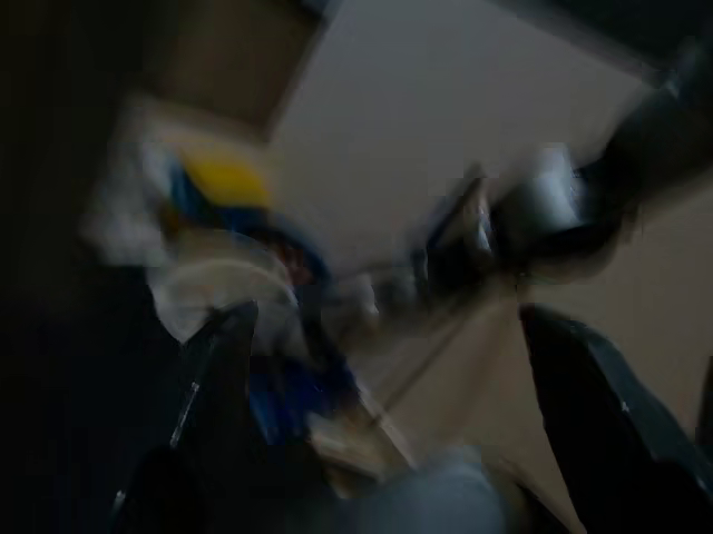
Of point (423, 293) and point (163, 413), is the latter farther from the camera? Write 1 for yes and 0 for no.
0
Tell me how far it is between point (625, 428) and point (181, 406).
Approximately 0.069 m.
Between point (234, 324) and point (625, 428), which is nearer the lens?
Point (625, 428).
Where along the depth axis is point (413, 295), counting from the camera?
Approximately 0.340 m.
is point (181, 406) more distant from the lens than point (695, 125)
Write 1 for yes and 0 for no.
0
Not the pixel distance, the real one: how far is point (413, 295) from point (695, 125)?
Approximately 0.196 m.
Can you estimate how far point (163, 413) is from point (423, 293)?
Approximately 0.279 m.
